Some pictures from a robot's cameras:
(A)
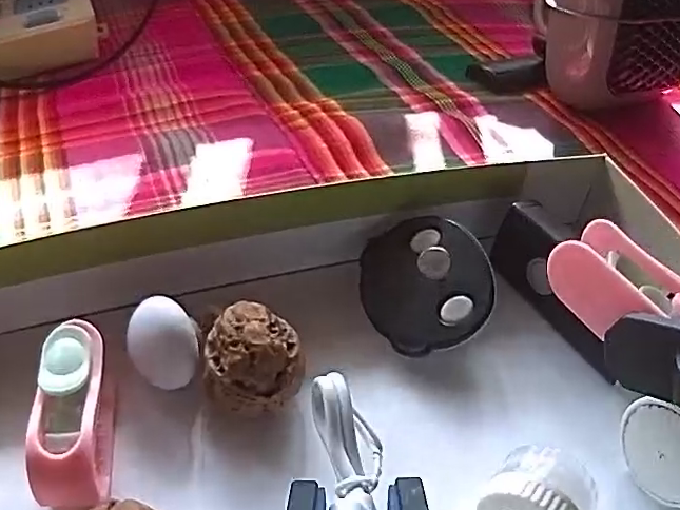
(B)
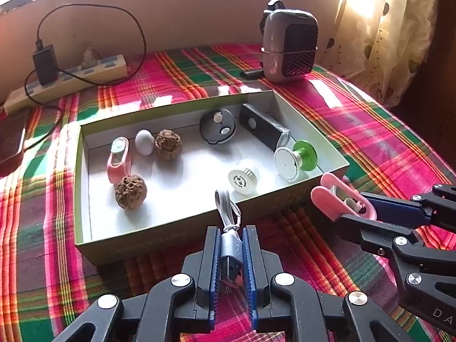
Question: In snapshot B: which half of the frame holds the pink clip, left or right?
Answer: right

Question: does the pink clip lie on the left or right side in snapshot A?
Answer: left

